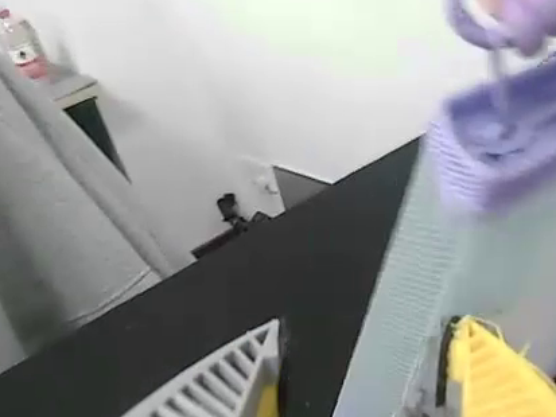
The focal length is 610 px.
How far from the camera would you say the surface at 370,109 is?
About 124.8 cm.

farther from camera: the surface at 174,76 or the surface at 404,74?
The surface at 174,76.

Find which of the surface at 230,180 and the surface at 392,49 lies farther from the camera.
The surface at 230,180.

